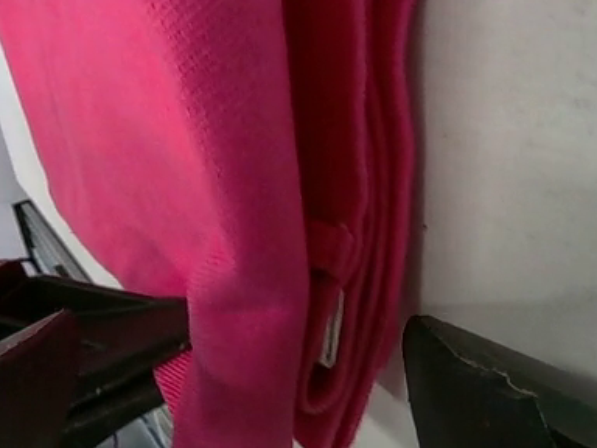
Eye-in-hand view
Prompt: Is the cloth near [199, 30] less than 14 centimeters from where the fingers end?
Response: Yes.

